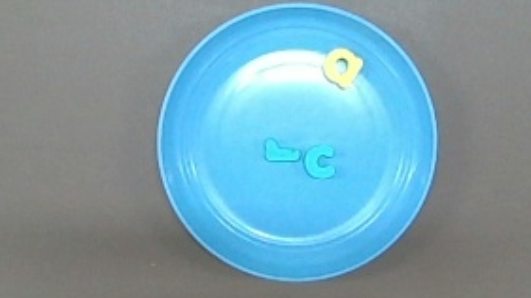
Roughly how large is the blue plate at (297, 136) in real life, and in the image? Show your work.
Real size ≈ 19.5 cm
Opposite edges: (297, 4), (297, 280)
Apparent size = 280 − 4 = 276 px
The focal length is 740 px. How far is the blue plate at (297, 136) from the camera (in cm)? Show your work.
Depth = focal length × real size ÷ apparent size = 740 × 19.5 ÷ 276 = 52.3 cm
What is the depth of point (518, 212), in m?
0.548
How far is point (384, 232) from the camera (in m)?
0.532
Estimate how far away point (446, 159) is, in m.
0.542
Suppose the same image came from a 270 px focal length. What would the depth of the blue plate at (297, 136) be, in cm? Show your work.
Depth = focal length × real size ÷ apparent size = 270 × 19.5 ÷ 276 = 19.1 cm
